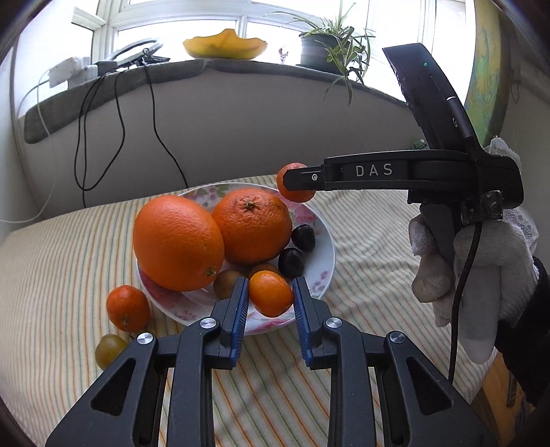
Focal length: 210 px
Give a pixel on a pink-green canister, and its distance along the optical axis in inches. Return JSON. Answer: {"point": null, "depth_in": null}
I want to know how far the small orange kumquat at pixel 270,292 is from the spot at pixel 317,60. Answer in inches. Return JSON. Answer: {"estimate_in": 21.5}
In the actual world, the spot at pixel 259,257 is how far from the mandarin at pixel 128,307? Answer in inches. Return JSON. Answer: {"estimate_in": 4.3}
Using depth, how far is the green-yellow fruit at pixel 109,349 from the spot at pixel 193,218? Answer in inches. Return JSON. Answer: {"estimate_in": 4.4}
